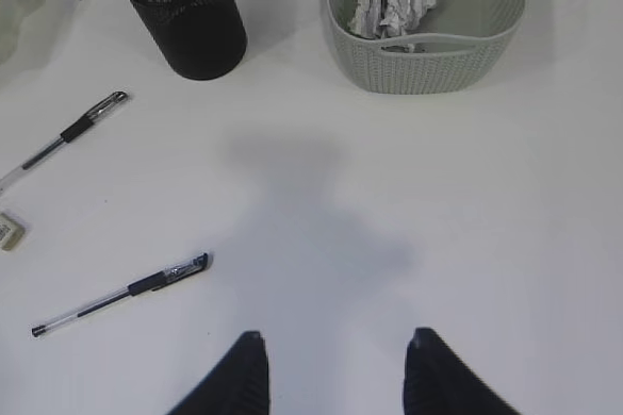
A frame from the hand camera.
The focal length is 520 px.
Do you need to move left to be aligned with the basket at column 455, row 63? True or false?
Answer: False.
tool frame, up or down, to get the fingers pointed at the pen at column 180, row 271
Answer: Go down.
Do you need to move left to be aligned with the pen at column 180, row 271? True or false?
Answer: True.
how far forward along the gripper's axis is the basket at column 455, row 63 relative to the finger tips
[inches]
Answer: Roughly 12.7 in.
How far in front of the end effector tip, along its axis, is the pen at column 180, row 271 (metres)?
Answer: 0.283 m from the fingertips.
